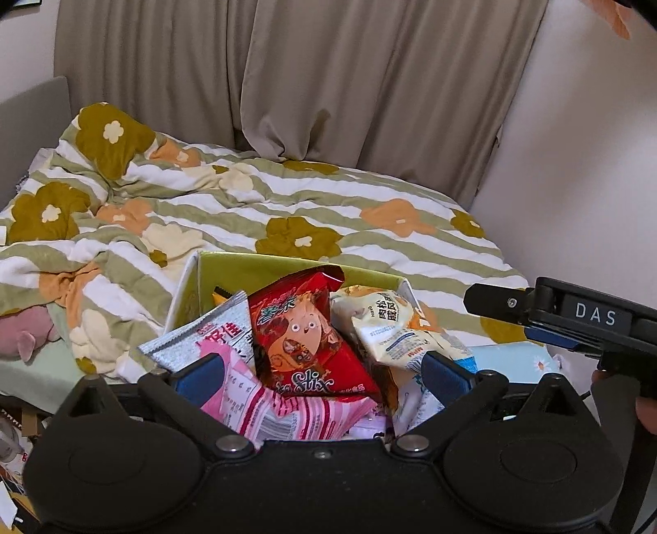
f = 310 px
Input: Is pixel (461, 185) or pixel (358, 401) the nearer one? Tell me briefly.
Output: Pixel (358, 401) sits closer.
Input: Please report the distance between the lens and pixel (524, 191). Tell me briefly.
Output: Its depth is about 1.112 metres.
Input: If I'm looking through this camera, how far away is pixel (527, 264)? Tell me briefly.
Output: That's 1.105 metres.
Input: what is distance of pixel (240, 124) to the camera
Tell me briefly.
Output: The camera is 1.149 metres from pixel (240, 124).
